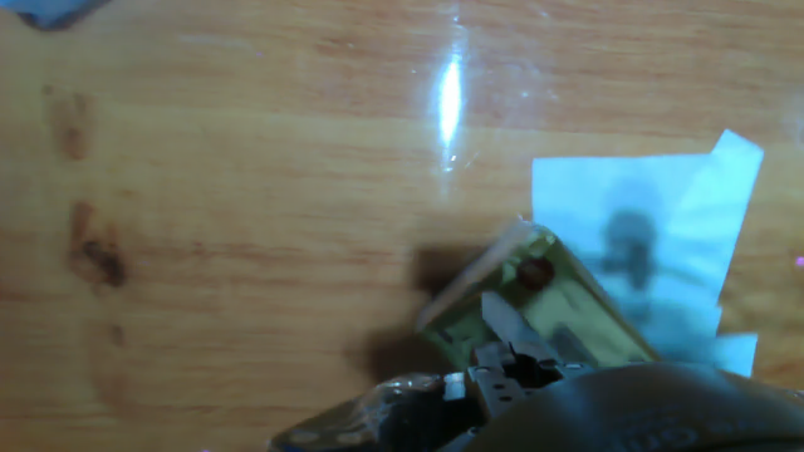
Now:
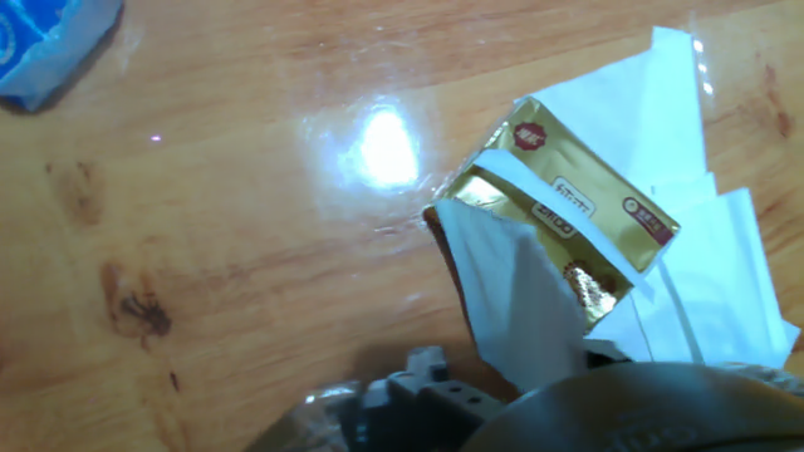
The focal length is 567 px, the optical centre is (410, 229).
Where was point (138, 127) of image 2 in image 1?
[145, 75]
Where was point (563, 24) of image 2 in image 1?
[622, 100]
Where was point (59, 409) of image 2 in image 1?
[8, 322]
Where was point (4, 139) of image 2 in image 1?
[13, 49]
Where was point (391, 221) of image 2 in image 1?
[366, 251]
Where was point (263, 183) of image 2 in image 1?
[249, 172]
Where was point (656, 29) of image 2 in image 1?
[726, 135]
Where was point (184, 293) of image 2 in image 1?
[144, 254]
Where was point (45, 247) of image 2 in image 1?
[28, 168]
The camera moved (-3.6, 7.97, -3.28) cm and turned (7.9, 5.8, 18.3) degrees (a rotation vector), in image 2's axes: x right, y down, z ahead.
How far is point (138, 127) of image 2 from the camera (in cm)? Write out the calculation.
Match in image 1: (145, 75)
Lens distortion: small
Corrected for the turn = (145, 75) rotated by (-7.9, -5.8, -18.3) degrees = (53, 252)
Disparity in y = 252 - 127 = 125 px
Pixels from centre = 252 - 229 = 23 px
Depth = (focal length · move down - pixels from centre · move ahead) / disparity = (567 · 7.97 - 23 · (-3.28)) / 125 = (4518.99 - (-75.44)) / 125 = 4594.43 / 125 = 36.8 cm
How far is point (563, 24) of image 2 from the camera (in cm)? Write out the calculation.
Match in image 1: (622, 100)
Lens distortion: small
Corrected for the turn = (622, 100) rotated by (-7.9, -5.8, -18.3) degrees = (519, 134)
Disparity in y = 134 - 24 = 110 px
Pixels from centre = 134 - 229 = -95 px
Depth = (focal length · move down - pixels from centre · move ahead) / disparity = (567 · 7.97 - (-95) · (-3.28)) / 110 = (4518.99 - 311.6) / 110 = 4207.39 / 110 = 38.2 cm
